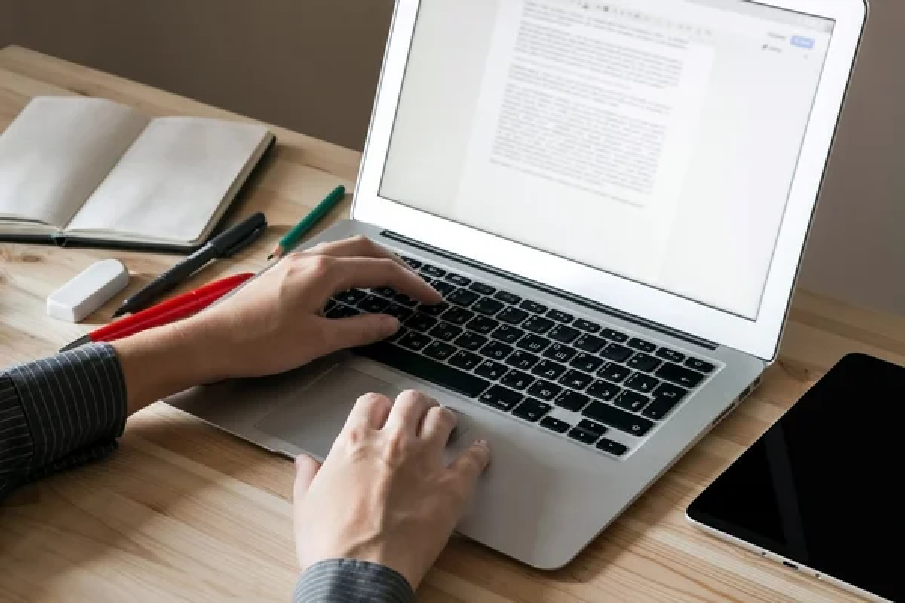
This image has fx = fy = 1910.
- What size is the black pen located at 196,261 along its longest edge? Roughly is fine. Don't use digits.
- Twelve centimetres
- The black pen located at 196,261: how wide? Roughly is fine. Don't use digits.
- One centimetre
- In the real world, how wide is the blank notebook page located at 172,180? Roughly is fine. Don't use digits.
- Nine centimetres
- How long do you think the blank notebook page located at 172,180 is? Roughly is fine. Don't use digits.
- Sixteen centimetres
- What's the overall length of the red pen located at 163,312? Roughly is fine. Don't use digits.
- Thirteen centimetres
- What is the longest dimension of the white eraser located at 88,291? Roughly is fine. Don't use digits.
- Six centimetres
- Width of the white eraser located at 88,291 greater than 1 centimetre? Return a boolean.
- True
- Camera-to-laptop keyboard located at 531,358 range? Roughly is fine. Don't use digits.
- One hundred eighteen centimetres
